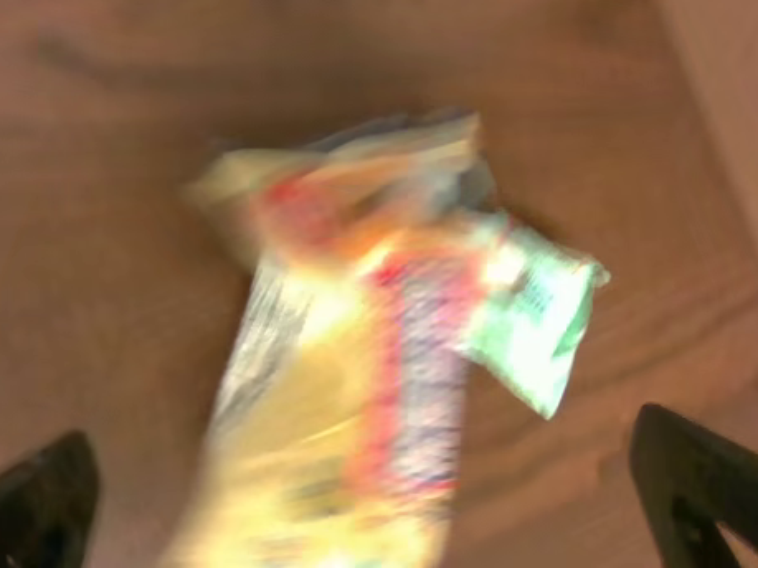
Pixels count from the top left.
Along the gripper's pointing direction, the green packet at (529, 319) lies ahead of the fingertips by 14.1 centimetres.
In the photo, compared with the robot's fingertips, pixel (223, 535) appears lower.
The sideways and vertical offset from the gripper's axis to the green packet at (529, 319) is 8.1 centimetres to the right and 5.1 centimetres down.
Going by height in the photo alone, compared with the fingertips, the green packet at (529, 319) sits higher.
